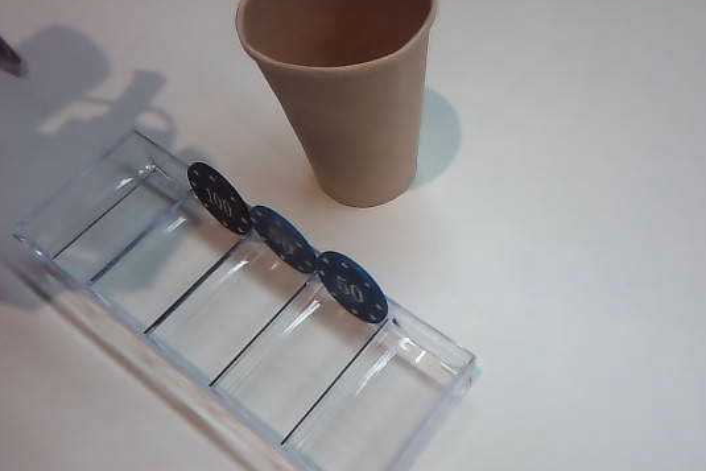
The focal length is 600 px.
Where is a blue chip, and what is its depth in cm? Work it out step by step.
Position in the image: (350, 284)
Edges: (320, 255), (384, 319)
Size in pixels = sqrt((384 - 320)^2 + (319 - 255)^2) = 91 px
True size ≈ 3.7 cm
Distance from the camera = focal length * true size / size in pixels = 600 * 3.7 / 91 = 24.4 cm
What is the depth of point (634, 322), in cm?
26.1
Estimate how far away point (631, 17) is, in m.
0.347
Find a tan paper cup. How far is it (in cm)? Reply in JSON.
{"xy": [338, 52], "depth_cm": 26.8}
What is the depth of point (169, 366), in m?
0.265
